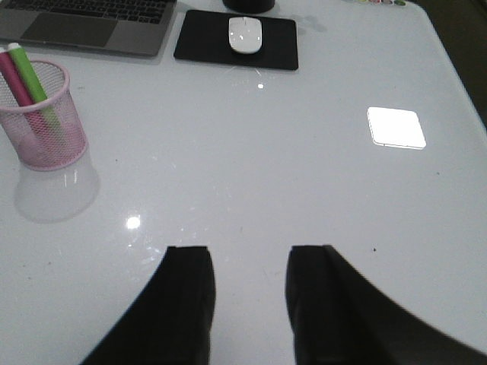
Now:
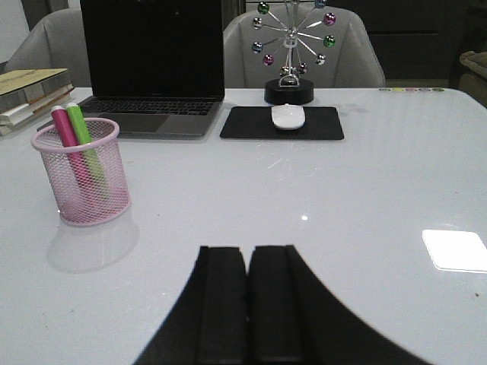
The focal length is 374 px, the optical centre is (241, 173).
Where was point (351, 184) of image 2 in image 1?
[298, 128]
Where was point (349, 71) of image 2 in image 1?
out of view
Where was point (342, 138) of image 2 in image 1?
[296, 67]
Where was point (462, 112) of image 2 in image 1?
[414, 39]
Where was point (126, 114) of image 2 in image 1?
[68, 16]
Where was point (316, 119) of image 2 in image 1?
[273, 39]
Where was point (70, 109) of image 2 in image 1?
[14, 53]
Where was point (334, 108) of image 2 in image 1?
[293, 22]
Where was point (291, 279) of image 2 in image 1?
on the gripper
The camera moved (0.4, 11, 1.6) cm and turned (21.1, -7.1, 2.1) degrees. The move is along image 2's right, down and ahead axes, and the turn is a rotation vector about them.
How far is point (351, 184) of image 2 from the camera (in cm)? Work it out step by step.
Match in image 1: (298, 128)
Lens distortion: small
With the camera's turn undone = (298, 128) rotated by (-21.1, 7.1, -2.1) degrees = (350, 266)
Shift in y = 266 - 184 = 82 px
Pixels from centre = 266 - 173 = 93 px
Depth = (focal length * move down - pixels from centre * move ahead) / shift = (374 * 11 - 93 * 1.6) / 82 = (4114 - 148.8) / 82 = 3965.2 / 82 = 48.4 cm
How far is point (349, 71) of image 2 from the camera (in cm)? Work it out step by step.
Match in image 1: out of view, so can't triangulate
Estimated depth ~ 93.3 cm
